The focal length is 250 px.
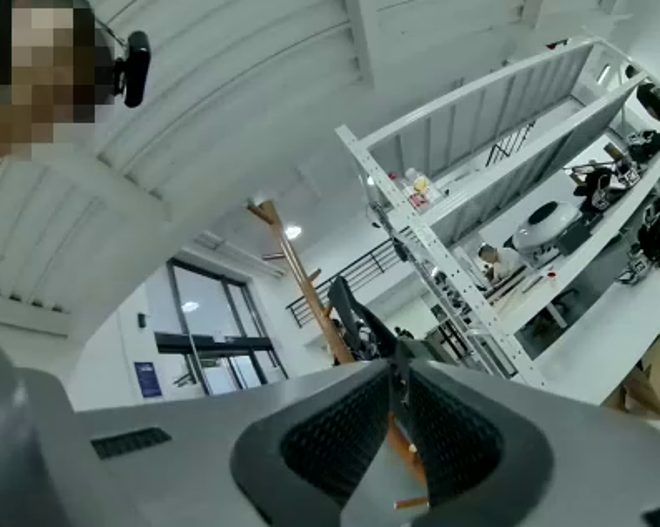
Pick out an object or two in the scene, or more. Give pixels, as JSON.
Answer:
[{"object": "rack", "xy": [298, 275]}]

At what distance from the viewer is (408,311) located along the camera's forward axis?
671.5 centimetres

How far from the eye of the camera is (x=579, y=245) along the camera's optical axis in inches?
22.89

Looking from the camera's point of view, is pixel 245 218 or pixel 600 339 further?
pixel 245 218

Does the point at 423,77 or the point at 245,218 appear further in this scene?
the point at 245,218

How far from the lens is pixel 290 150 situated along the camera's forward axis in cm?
192.9

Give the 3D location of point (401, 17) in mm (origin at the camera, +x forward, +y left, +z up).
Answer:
(1209, -380, 1695)

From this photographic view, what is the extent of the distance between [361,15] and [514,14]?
5.830 ft

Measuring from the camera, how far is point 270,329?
630.7 cm

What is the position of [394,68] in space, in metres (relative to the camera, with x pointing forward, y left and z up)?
(1.589, -0.431, 1.534)

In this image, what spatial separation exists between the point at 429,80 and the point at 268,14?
151.7 centimetres

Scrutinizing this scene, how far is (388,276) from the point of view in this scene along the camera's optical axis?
246.51 inches

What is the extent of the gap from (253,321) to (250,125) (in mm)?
5317

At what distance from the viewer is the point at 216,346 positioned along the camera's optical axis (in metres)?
4.505

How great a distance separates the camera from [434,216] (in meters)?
0.718

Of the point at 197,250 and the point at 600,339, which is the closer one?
the point at 600,339

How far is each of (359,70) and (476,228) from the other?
141.8 centimetres

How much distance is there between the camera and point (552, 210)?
0.812m
